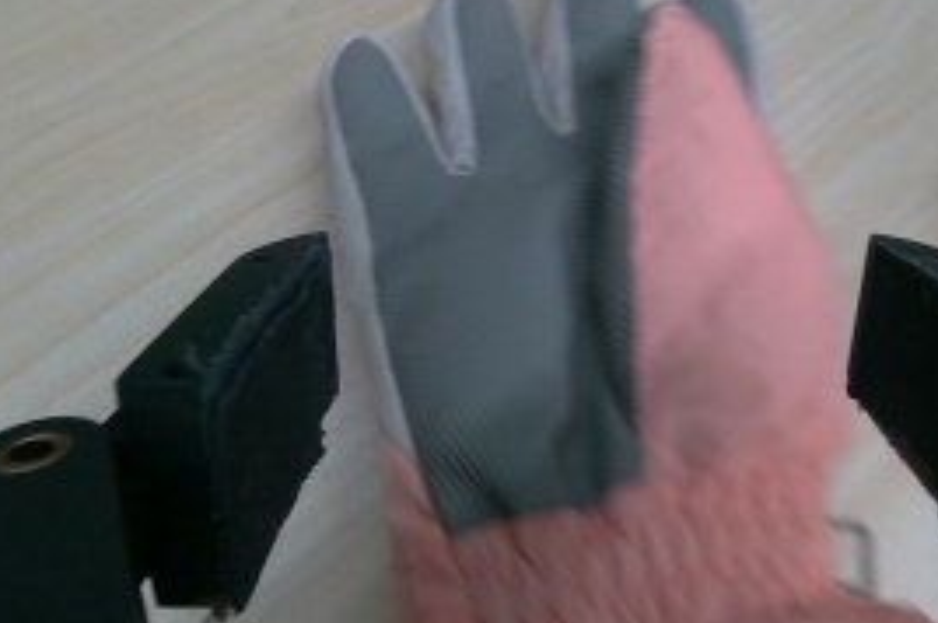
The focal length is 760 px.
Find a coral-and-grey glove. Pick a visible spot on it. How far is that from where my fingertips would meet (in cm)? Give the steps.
Where the fingertips would meet: pixel (593, 285), depth ≈ 11.4 cm
Coral-and-grey glove: pixel (586, 274), depth ≈ 14.9 cm
Forward = object depth − fingertip depth = 14.9 − 11.4 = 3.5 cm
Right of the fingertips ≈ 0.2 cm
Down from the fingertips ≈ 0.0 cm
Total distance = √(forward² + right² + down²) = √(3.5² + 0.2² + 0.0²) = 3.5 cm
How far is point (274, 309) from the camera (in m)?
0.082
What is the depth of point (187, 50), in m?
0.215
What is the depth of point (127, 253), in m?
0.185
